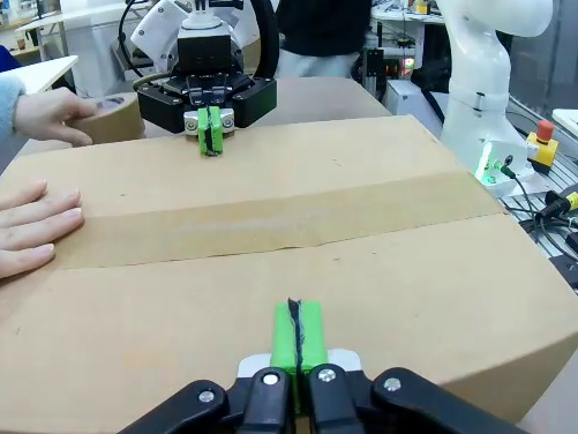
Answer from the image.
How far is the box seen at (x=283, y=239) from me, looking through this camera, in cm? 22.2 cm
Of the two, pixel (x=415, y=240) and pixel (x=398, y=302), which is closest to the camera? Pixel (x=398, y=302)
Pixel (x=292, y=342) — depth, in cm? 13.1 cm
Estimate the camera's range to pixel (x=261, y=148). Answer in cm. 30.5 cm
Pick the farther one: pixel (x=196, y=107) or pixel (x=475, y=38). Pixel (x=475, y=38)
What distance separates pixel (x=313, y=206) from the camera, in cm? 24.6 cm
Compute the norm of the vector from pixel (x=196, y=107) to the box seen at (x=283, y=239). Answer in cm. 16.0 cm
